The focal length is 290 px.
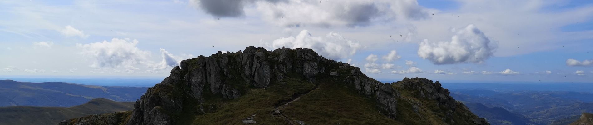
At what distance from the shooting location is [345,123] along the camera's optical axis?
60.0 metres

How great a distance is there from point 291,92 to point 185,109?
28038mm

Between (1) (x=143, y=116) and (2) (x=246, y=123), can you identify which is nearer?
(2) (x=246, y=123)

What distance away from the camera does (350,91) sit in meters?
78.8

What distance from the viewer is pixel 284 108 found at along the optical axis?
66.1 metres

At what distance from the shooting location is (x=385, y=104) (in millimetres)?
75750

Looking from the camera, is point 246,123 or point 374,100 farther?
point 374,100

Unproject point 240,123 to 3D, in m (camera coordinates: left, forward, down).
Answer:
(11.74, 60.72, 12.93)

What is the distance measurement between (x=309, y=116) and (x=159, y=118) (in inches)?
1461

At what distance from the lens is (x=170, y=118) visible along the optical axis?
233 ft

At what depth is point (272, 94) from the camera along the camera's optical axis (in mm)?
74875

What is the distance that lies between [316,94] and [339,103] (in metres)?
6.87

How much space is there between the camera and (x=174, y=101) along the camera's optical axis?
74.8 m

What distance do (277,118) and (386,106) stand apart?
1221 inches

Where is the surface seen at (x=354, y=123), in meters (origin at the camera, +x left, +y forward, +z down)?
(-12.04, 60.22, 12.76)

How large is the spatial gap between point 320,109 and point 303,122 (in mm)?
8545

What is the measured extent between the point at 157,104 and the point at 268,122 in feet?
110

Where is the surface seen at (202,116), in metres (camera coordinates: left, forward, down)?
(23.38, 71.56, 13.45)

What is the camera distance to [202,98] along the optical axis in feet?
257

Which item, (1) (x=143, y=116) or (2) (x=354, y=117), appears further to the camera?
(1) (x=143, y=116)
